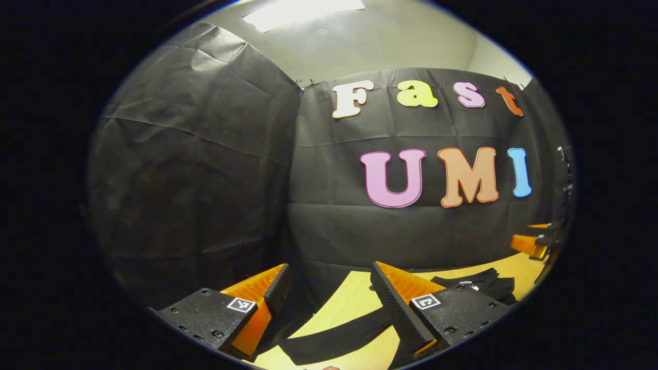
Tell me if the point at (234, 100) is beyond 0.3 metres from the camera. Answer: Yes
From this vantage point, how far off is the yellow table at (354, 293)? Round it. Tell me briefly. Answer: In this image, the depth of the yellow table at (354, 293) is roughly 0.45 metres.
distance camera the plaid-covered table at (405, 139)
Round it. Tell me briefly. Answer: I can't find the plaid-covered table in this picture.
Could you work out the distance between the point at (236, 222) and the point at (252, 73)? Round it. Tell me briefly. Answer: As the crow flies, the point at (236, 222) to the point at (252, 73) is 0.76 metres.
